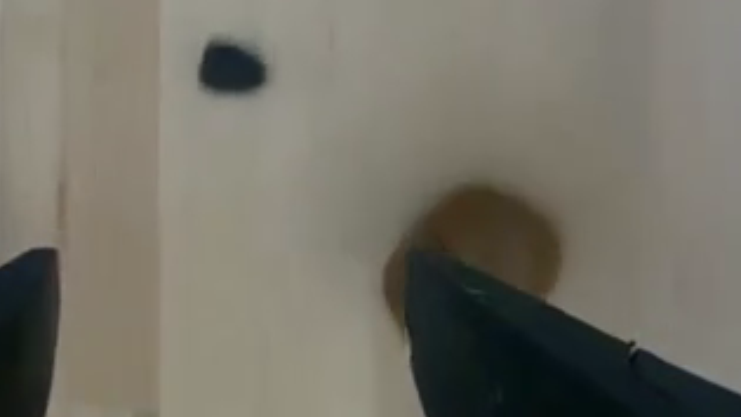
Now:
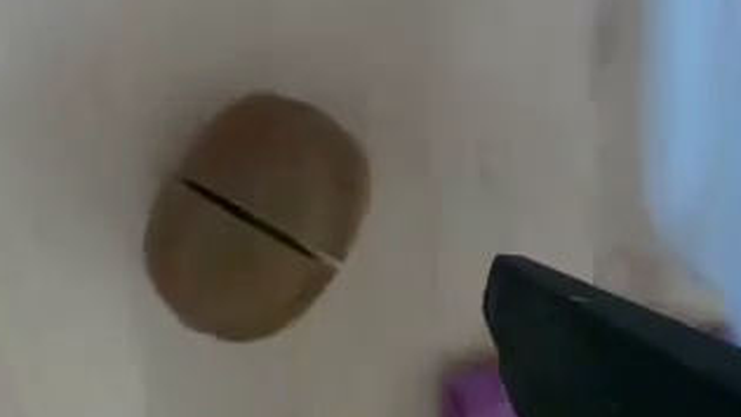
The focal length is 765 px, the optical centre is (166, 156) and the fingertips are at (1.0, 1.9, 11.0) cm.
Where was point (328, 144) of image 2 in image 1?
[528, 226]
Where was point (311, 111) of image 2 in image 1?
[519, 200]
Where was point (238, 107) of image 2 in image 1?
[461, 193]
